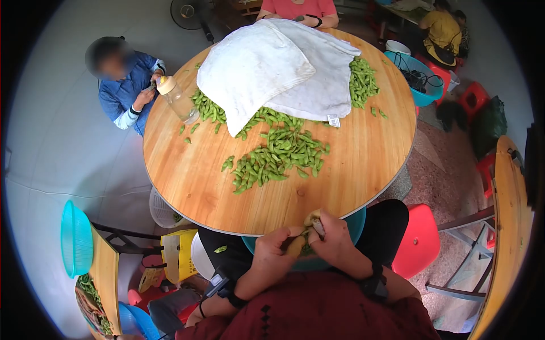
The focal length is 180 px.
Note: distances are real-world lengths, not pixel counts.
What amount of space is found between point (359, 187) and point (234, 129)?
363 millimetres

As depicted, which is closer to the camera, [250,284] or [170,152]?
[250,284]

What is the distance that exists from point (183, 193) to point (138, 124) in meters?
0.779

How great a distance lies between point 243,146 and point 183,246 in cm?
65.2

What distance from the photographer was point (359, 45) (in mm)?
626

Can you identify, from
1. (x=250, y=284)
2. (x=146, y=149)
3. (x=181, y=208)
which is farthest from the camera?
(x=146, y=149)

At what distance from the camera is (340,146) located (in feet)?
1.382

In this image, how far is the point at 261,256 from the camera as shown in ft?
0.835

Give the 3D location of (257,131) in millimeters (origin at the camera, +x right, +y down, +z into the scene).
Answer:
(-40, -100, 485)

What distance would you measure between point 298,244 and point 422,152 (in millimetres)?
1478

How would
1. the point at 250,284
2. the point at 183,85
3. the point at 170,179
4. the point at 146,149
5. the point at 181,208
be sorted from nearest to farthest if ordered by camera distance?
the point at 250,284 < the point at 181,208 < the point at 170,179 < the point at 146,149 < the point at 183,85

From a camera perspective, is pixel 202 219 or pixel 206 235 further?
pixel 206 235

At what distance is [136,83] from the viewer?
688 mm

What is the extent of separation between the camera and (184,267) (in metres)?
0.730

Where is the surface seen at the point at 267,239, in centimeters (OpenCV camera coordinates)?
(-0.7, 11.7, 26.6)

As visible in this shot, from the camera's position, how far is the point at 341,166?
0.400 metres

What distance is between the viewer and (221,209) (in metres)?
0.408

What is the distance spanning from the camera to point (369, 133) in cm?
42.1

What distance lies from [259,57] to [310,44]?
0.150 metres

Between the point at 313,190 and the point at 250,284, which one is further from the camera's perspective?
the point at 313,190

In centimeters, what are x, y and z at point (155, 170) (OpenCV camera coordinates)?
(-39.9, 1.3, 50.5)

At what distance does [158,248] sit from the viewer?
2.325 feet

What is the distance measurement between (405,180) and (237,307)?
4.321ft
